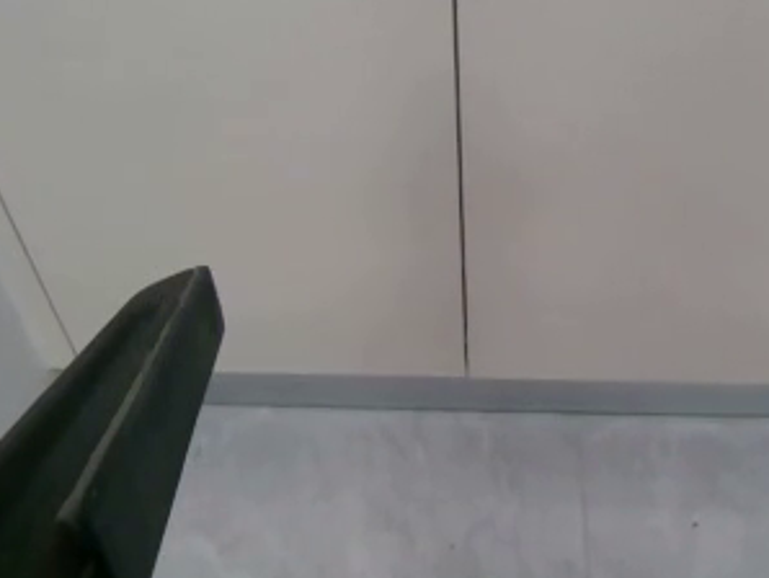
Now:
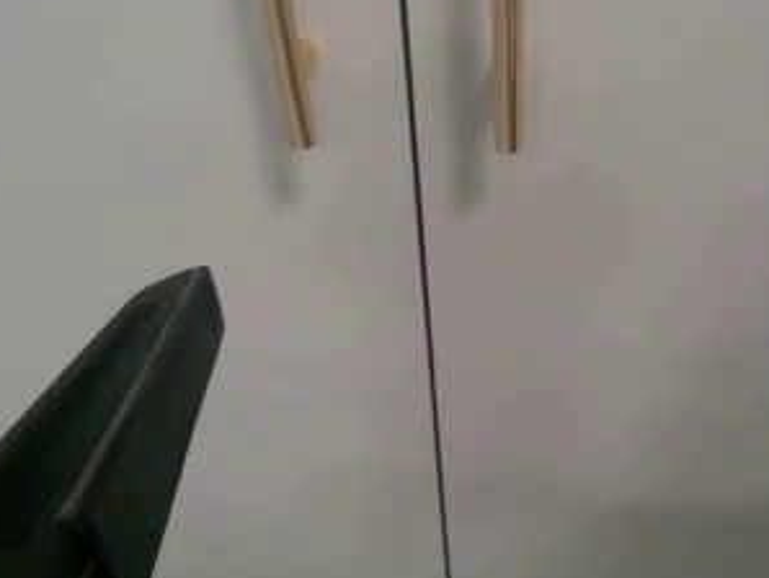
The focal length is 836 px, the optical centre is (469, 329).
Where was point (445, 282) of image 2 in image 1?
[468, 27]
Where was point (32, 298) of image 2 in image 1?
[204, 43]
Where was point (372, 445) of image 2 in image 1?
[416, 171]
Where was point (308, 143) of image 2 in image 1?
out of view
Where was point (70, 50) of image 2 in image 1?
out of view
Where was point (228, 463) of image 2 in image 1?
[315, 190]
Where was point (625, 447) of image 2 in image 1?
[587, 172]
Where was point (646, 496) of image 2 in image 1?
[604, 219]
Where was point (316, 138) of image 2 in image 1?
out of view
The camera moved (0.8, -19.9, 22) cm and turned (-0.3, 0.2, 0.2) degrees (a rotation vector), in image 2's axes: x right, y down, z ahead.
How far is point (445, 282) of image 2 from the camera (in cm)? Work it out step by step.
In image 1: (468, 27)
Lens distortion: small
With the camera's turn undone = (468, 27) rotated by (0.3, -0.2, -0.2) degrees = (464, 22)
Shift in y = 22 - 282 = -260 px
Pixels from centre = 22 - 329 = -307 px
Depth = (focal length * move down - pixels from centre * move ahead) / shift = (836 * (-19.9) - (-307) * 22) / (-260) = (-16636.4 - (-6754)) / (-260) = -9882.4 / (-260) = 38.0 cm
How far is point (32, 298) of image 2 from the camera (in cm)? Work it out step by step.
In image 1: (204, 43)
Lens distortion: small
With the camera's turn undone = (204, 43) rotated by (0.3, -0.2, -0.2) degrees = (199, 39)
Shift in y = 39 - 298 = -259 px
Pixels from centre = 39 - 329 = -290 px
Depth = (focal length * move down - pixels from centre * move ahead) / shift = (836 * (-19.9) - (-290) * 22) / (-259) = (-16636.4 - (-6380)) / (-259) = -10256.4 / (-259) = 39.6 cm
